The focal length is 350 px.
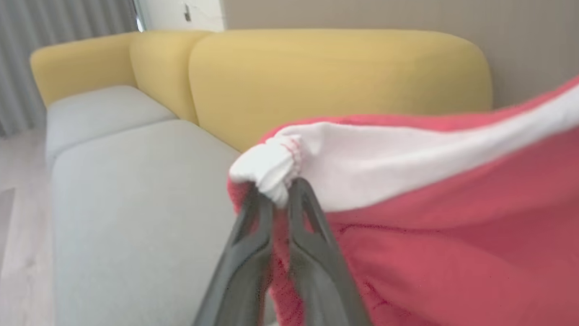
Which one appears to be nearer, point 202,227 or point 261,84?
point 202,227

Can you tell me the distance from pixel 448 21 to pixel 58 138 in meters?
1.559

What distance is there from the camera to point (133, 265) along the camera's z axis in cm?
64.0

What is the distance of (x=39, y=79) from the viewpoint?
2.305 metres

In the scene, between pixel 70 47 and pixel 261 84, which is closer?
pixel 261 84

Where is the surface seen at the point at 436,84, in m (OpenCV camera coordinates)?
(0.261, -0.139, 0.631)

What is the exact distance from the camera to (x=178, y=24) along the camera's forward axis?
7.668 ft

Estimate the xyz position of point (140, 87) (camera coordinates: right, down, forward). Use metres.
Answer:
(-1.036, -0.526, 2.413)

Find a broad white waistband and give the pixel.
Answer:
[436,154]

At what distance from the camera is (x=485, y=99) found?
28.46 inches

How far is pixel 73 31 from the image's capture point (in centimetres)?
300.9

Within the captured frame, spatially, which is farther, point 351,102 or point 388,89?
point 351,102

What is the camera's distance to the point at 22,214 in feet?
5.311

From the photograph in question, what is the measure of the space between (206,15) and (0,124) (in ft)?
7.650

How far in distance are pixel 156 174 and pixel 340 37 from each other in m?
0.601

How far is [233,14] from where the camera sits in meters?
1.675

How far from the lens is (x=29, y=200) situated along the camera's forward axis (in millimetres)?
1738

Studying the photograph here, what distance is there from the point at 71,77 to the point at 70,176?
5.417ft
